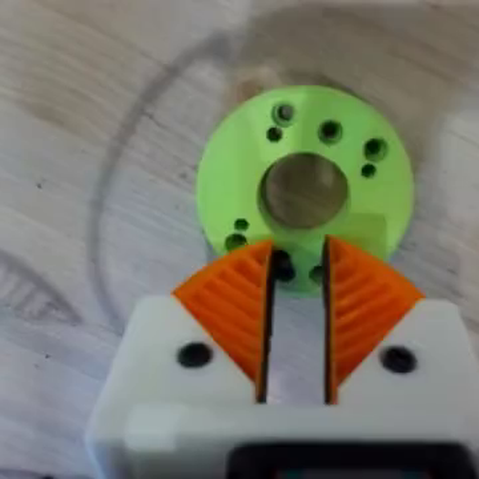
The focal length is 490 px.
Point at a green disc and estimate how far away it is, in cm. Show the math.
Pixel: (310, 120)
Edges: (211, 136), (402, 235)
Size in pixels = √((402 − 211)² + (235 − 136)²) = 215 px
Actual size ≈ 8.9 cm
Depth = focal length × actual size / size in pixels = 490 × 8.9 / 215 = 20.3 cm
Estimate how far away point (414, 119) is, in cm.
20.6
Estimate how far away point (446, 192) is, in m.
0.215
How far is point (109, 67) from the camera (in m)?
0.204
